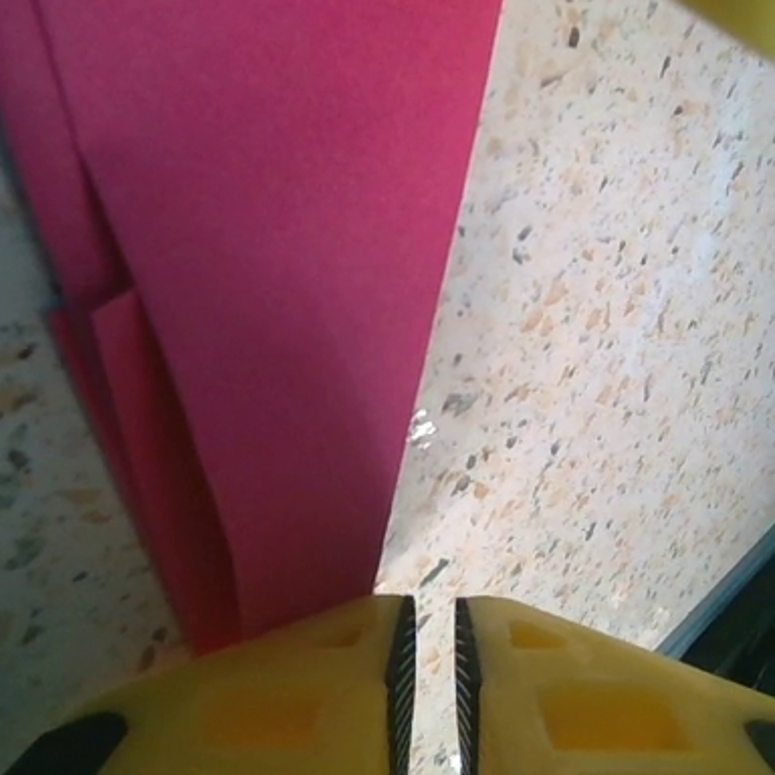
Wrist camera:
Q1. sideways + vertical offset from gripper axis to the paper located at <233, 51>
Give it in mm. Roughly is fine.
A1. Left: 15 millimetres, up: 66 millimetres

